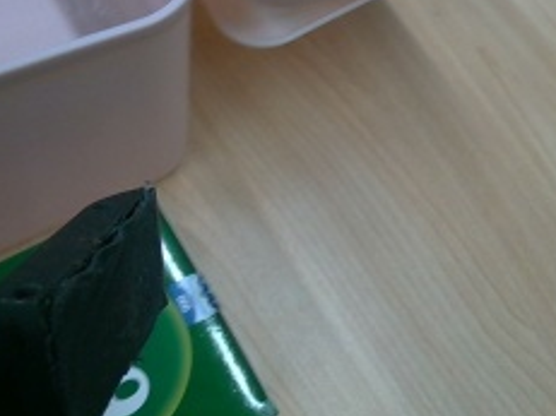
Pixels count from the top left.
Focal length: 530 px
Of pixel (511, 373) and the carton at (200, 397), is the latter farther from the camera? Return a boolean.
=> false
